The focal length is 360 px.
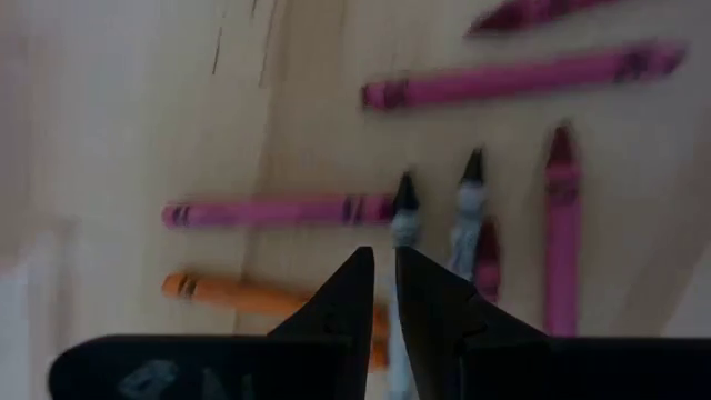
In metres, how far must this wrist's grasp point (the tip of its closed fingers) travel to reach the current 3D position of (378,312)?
0.023

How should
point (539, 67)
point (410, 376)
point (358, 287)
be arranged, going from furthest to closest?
point (410, 376), point (539, 67), point (358, 287)

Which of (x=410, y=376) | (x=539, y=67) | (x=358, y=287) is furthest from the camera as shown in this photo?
(x=410, y=376)

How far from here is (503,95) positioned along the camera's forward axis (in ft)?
0.335

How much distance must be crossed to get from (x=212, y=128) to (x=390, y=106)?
0.199 feet

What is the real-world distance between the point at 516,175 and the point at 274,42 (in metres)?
0.084

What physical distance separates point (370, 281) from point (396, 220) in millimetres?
35

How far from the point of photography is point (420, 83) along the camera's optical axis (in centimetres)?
10.3

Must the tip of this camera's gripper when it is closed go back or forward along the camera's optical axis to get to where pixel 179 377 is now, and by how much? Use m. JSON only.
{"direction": "back", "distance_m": 0.075}

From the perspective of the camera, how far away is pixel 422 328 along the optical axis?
0.262ft

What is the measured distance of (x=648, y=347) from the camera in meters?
0.035

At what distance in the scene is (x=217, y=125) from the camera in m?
0.121

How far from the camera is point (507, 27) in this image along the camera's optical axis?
9.9cm

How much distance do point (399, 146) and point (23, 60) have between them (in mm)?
138

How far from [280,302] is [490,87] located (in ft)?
0.316

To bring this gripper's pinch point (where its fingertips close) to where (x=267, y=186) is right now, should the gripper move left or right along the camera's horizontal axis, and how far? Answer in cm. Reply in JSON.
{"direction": "left", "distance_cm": 4.1}

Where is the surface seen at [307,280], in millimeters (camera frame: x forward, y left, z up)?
(128, 18, -27)

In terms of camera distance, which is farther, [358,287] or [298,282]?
[298,282]

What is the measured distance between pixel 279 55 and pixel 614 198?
11.0 cm

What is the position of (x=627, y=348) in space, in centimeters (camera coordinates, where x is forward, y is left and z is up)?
(3.4, -2.6, -1.4)

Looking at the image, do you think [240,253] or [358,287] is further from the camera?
[240,253]

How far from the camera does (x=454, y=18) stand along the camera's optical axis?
101 millimetres

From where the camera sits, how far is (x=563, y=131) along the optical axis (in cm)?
10.1

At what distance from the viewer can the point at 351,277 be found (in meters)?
0.082

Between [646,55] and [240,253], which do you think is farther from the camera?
[240,253]

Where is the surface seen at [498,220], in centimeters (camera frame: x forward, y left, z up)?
(11.0, -4.3, -0.5)

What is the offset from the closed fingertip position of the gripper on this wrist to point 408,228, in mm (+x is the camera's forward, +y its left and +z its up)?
(2, -5, 11)
